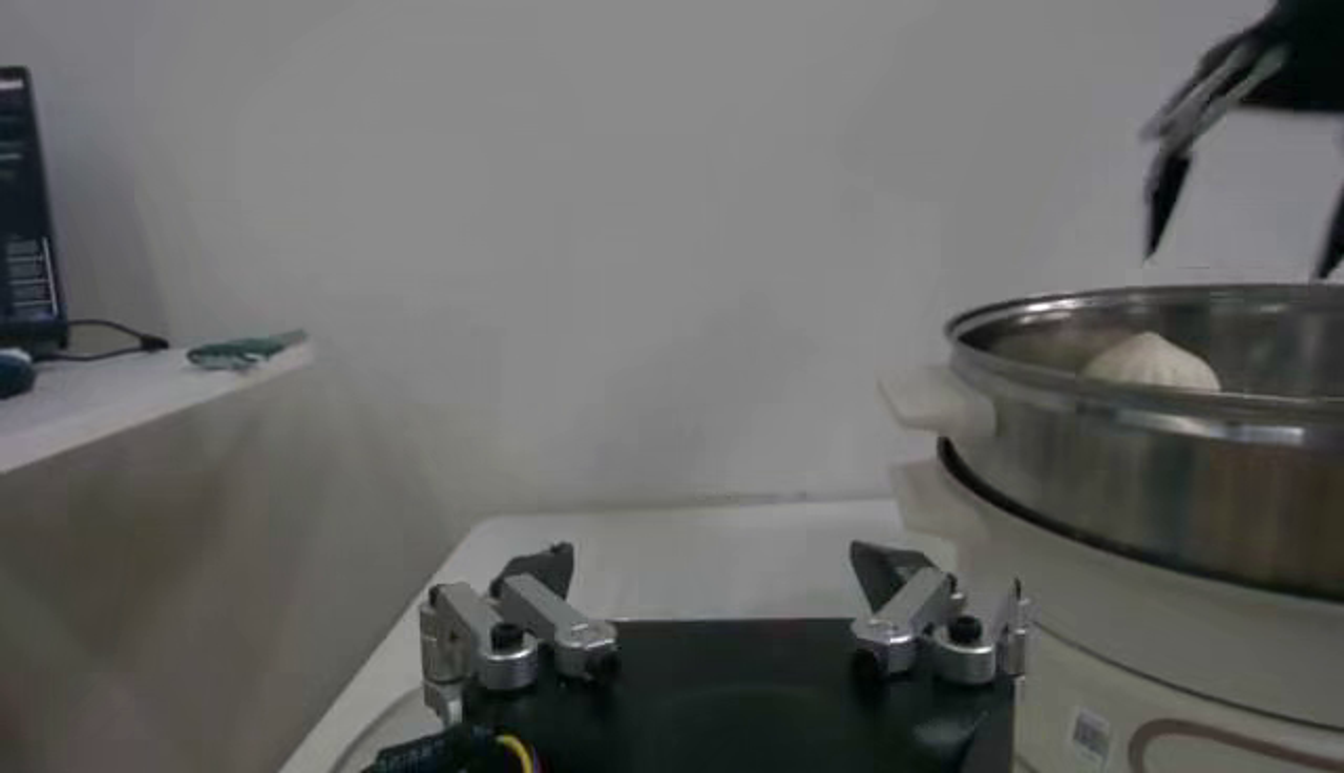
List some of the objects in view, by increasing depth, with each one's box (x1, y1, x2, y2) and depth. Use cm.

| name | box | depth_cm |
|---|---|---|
| white steamed bun | [1082, 332, 1220, 391] | 42.0 |
| black computer mouse | [0, 349, 36, 399] | 47.1 |
| green cloth | [187, 330, 307, 372] | 52.1 |

